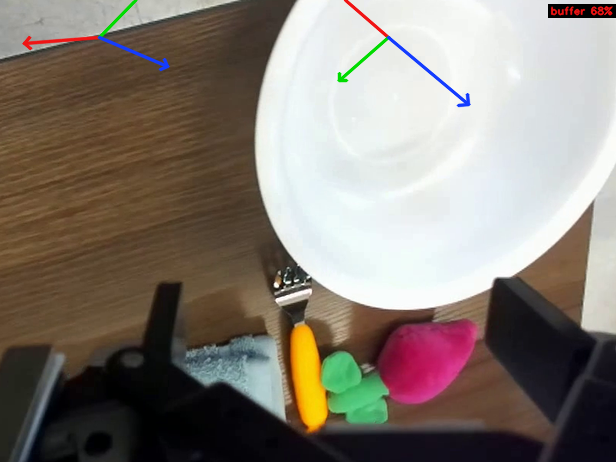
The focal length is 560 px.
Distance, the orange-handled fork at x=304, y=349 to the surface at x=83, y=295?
approximately 14.8 centimeters

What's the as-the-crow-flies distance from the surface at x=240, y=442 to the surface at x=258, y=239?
approximately 26.3 centimeters

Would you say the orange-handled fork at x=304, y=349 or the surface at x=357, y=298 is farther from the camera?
the orange-handled fork at x=304, y=349

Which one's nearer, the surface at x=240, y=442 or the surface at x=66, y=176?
the surface at x=240, y=442

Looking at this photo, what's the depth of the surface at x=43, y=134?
approximately 27.6 centimeters

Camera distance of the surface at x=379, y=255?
approximately 31.9 centimeters

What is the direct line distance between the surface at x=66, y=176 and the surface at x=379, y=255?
approximately 17.6 centimeters

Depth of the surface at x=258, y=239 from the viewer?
approximately 34.5 centimeters

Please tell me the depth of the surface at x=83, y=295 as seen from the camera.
approximately 31.7 centimeters

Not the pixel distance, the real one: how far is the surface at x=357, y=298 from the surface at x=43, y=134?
approximately 18.7 centimeters

